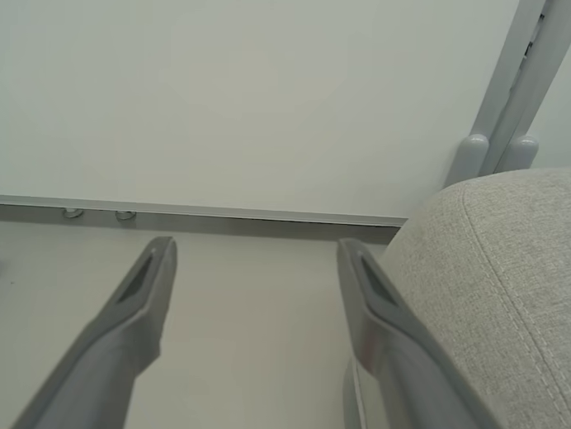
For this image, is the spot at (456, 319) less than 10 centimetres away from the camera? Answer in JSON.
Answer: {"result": false}
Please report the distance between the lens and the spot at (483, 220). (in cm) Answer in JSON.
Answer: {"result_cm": 29.9}
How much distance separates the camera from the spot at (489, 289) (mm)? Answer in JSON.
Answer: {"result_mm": 257}
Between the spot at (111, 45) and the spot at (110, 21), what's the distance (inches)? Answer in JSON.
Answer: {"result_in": 1.2}
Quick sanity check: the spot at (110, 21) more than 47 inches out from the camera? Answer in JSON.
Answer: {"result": false}
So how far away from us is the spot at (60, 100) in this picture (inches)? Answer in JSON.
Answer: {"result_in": 21.4}
